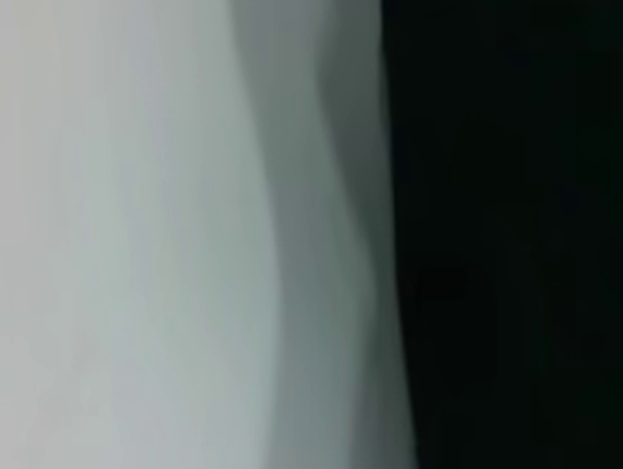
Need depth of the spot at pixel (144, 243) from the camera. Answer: 18.8 cm
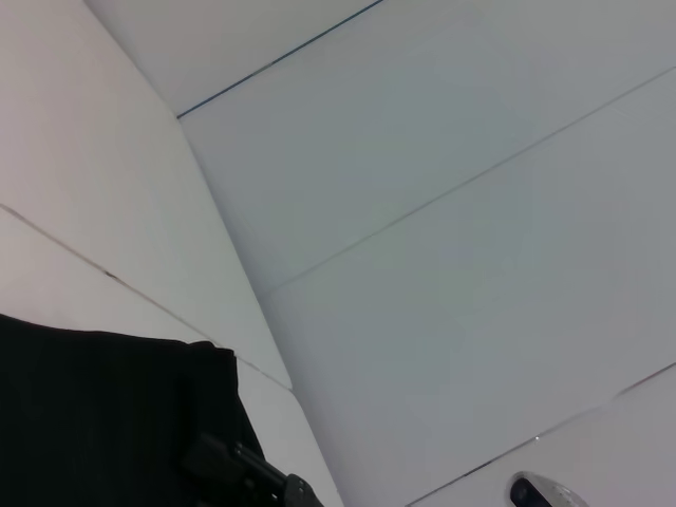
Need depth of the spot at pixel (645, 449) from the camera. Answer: 77.3 cm
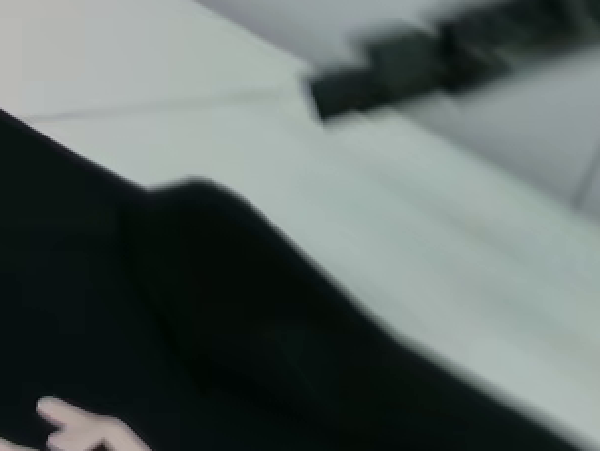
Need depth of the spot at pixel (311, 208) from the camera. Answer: 66.3 cm
